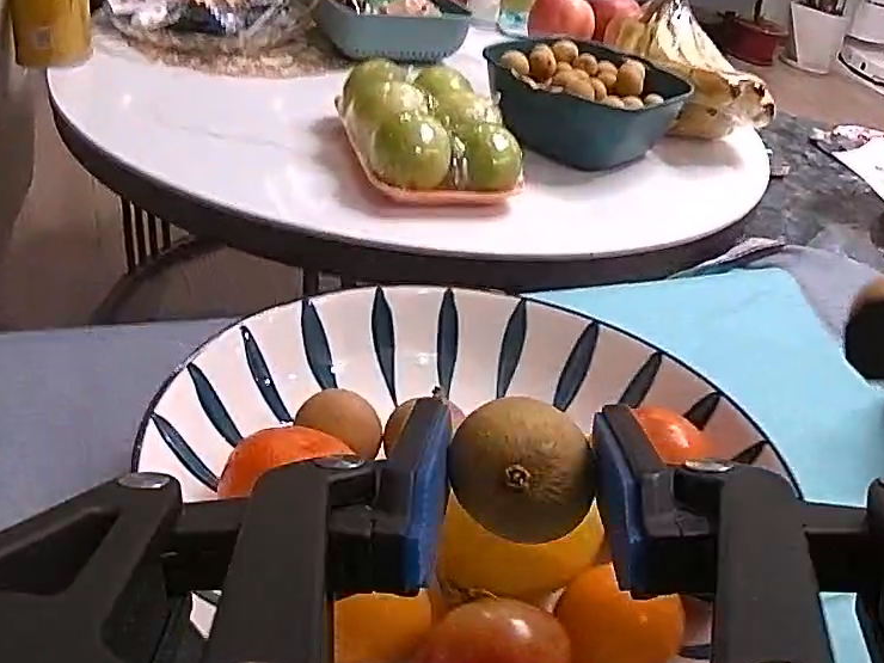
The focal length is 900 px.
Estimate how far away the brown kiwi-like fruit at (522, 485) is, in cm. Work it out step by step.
Physical size ~ 2.3 cm
Edges: (522, 398), (522, 541)
Size in pixels = 541 - 398 = 143 px
Depth = focal length * physical size / size in pixels = 900 * 2.3 / 143 = 14.5 cm
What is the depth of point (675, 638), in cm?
19.8
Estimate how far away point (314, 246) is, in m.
0.636
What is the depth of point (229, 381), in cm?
25.4
